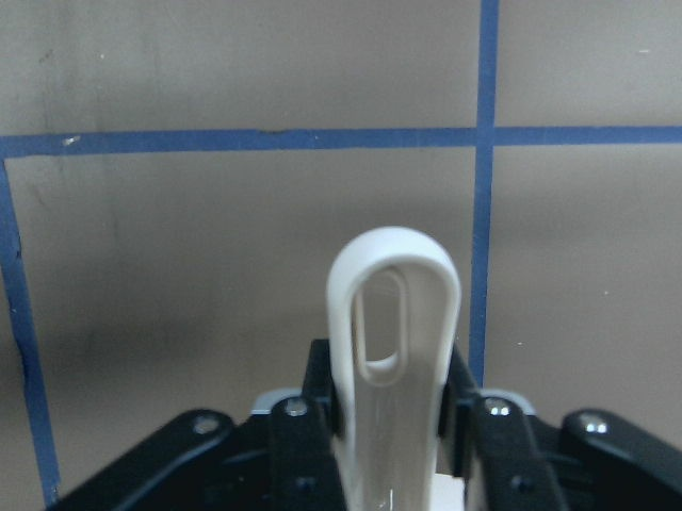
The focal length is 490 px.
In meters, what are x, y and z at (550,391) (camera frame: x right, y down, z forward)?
(0.120, 0.080, 0.288)

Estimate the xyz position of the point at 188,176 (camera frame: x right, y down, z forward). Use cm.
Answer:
(-7.6, -3.8, 23.7)

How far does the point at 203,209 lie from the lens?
24.1 cm

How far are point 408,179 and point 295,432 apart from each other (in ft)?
0.587

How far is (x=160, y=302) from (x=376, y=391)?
14.1 cm

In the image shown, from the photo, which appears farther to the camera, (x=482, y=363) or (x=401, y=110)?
(x=482, y=363)

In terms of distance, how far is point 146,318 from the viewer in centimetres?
24.5

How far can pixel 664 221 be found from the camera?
0.282m

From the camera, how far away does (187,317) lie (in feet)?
0.814

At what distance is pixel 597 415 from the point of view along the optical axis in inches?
4.08

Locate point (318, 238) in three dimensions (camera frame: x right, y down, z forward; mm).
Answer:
(-14, -8, 252)

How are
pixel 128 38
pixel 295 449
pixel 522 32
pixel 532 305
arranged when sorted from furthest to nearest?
pixel 532 305
pixel 522 32
pixel 128 38
pixel 295 449

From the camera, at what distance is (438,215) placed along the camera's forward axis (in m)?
0.260

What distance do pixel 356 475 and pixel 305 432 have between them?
0.230ft

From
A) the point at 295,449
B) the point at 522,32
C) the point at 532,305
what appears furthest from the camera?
the point at 532,305

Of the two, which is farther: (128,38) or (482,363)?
(482,363)

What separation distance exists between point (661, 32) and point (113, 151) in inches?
11.40

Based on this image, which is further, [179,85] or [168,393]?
[168,393]

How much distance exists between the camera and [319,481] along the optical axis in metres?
0.083

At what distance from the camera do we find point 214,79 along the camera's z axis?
233mm

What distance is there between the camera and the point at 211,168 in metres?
0.238

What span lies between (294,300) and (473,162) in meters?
0.118

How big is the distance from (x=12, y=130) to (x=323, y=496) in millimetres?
228
